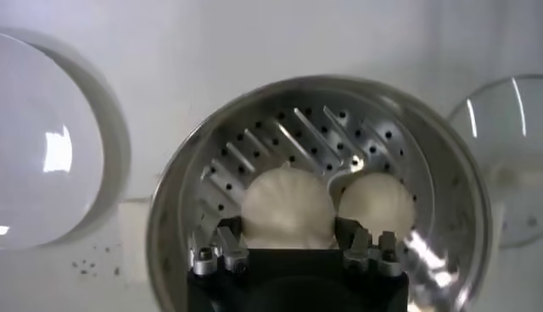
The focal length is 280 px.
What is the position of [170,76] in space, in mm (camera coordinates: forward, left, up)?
(411, 155, 119)

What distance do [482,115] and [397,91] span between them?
33.0cm

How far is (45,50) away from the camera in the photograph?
396 millimetres

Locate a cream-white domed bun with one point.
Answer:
(288, 208)

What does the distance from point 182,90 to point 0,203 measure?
343 millimetres

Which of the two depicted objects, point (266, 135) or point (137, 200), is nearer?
point (137, 200)

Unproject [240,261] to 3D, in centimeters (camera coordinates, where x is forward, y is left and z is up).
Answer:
(14.8, 1.8, -5.6)

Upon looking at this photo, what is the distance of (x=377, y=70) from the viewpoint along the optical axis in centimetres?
41.9

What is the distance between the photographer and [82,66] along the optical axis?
40.3cm

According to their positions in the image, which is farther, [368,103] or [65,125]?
[65,125]

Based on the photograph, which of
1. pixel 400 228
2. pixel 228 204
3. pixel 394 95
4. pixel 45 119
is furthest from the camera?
pixel 45 119

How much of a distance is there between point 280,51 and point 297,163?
0.655 ft

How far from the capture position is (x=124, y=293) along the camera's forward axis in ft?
1.579

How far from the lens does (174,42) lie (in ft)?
1.315

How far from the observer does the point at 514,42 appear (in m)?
0.420

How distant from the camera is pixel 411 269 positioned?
315 millimetres

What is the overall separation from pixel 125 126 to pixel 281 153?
0.273 metres

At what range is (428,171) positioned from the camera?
299 millimetres
